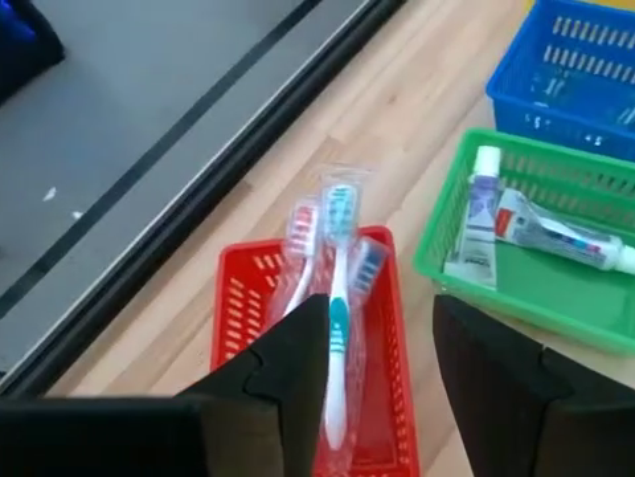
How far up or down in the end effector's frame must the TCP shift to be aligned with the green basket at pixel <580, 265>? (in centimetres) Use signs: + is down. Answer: 5.9
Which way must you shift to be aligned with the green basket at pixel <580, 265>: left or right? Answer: right
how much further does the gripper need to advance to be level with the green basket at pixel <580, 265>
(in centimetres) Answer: 17.3
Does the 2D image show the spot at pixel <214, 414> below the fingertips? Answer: Yes.
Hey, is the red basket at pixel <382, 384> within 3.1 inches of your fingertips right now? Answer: No.
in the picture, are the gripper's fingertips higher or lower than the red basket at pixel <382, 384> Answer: Higher.
